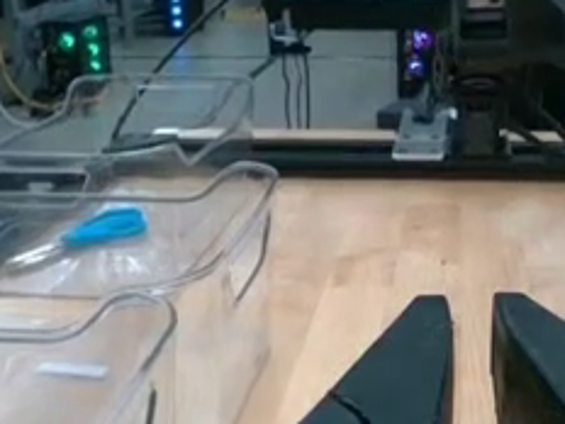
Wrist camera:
Q: What's the distance to the spot at pixel (541, 293) from the camera position, in centimeters? Use a full sentence.
A: The spot at pixel (541, 293) lies at roughly 52.4 cm from the camera.
Q: What's the distance to the spot at pixel (147, 417) from the camera position, in centimeters? Use a full sentence.
A: The spot at pixel (147, 417) lies at roughly 27.5 cm from the camera.
Q: What's the distance to the spot at pixel (62, 13) from the camera position, in centimeters? Use a full sentence.
A: The spot at pixel (62, 13) lies at roughly 504.5 cm from the camera.
Q: What's the distance to the spot at pixel (449, 374) from the camera position, in centimeters? Use a full sentence.
A: The spot at pixel (449, 374) lies at roughly 8.5 cm from the camera.
Q: What's the distance to the spot at pixel (451, 298) from the camera position, in centimeters? Use a full sentence.
A: The spot at pixel (451, 298) lies at roughly 52.8 cm from the camera.
Q: What's the distance to the spot at pixel (549, 330) from the camera position, in centimeters? Use a full sentence.
A: The spot at pixel (549, 330) lies at roughly 8.9 cm from the camera.
Q: i need the depth for the spot at pixel (208, 330)
[centimeters] Use a full sentence.
A: The depth of the spot at pixel (208, 330) is 37.8 cm.
Q: Determine the distance from the spot at pixel (549, 330) to the spot at pixel (62, 13). [centimeters] Use a full sentence.
A: A string stretched from the spot at pixel (549, 330) to the spot at pixel (62, 13) would measure 529.1 cm.
